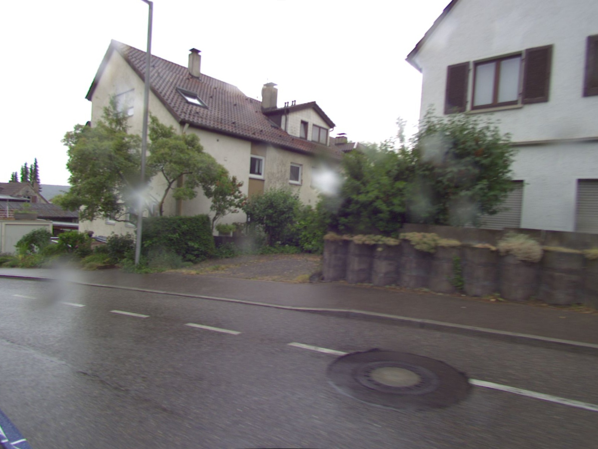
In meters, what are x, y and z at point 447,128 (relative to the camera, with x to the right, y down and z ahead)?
(2.90, -1.82, 7.40)

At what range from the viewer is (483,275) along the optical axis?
6.42 meters

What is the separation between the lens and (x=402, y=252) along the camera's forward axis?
735 centimetres

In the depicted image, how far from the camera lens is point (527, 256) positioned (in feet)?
19.8

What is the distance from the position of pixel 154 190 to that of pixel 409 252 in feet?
40.9

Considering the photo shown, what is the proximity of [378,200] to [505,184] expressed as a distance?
232 cm

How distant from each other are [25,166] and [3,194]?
68.0 ft

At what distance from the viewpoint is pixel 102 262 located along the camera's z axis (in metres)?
12.8

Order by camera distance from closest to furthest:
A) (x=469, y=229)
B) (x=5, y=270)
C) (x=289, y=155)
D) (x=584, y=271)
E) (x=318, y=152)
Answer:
(x=584, y=271), (x=469, y=229), (x=5, y=270), (x=289, y=155), (x=318, y=152)

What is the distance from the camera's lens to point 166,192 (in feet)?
47.0

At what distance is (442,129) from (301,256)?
7.73 m

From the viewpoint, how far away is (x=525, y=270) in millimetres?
6088

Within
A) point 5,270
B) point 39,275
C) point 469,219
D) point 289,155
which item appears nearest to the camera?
point 469,219

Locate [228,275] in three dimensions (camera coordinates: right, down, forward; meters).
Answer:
(-1.93, 1.35, 10.03)

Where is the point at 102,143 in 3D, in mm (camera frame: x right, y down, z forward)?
(-5622, -2245, 10433)

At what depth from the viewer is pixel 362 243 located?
7624mm

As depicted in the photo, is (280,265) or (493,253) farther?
(280,265)

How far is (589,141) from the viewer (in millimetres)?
8425

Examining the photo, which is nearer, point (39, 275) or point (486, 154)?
point (486, 154)

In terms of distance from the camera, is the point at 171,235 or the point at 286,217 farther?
the point at 286,217

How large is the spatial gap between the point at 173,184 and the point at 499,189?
12059mm

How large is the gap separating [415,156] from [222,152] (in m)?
10.7

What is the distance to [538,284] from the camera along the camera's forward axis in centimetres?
610
